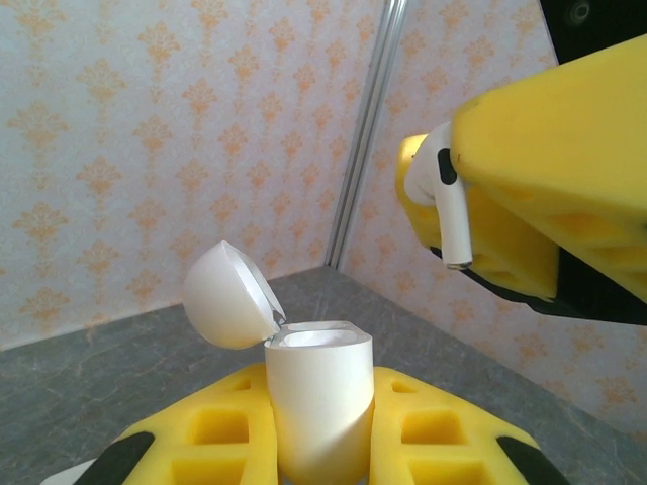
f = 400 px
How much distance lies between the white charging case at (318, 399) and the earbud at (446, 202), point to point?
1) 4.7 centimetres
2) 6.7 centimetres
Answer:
1) 4.7 centimetres
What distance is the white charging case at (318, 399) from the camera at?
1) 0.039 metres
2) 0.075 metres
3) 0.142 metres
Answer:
2) 0.075 metres
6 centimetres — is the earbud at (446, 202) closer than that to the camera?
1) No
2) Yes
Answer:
1) No
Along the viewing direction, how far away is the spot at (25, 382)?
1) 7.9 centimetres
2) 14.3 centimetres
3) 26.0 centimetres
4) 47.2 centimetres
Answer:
4) 47.2 centimetres
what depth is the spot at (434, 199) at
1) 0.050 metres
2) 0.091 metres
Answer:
2) 0.091 metres
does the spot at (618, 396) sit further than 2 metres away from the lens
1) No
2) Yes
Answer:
1) No
